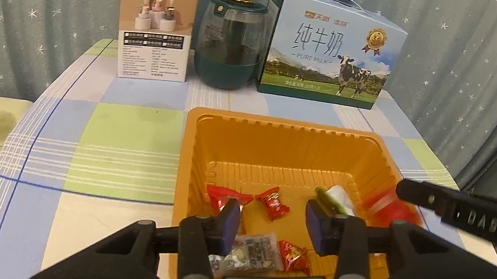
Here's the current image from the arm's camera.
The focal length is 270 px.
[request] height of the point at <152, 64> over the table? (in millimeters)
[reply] 29
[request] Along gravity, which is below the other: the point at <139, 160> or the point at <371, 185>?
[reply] point at <139, 160>
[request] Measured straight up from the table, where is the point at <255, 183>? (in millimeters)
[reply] 0
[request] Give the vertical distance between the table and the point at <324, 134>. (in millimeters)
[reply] 65
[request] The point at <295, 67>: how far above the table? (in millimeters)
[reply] 63
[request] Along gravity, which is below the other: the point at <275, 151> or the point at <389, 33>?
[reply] point at <275, 151>
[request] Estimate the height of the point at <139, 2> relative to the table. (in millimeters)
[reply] 144
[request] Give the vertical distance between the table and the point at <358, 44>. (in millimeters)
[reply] 140
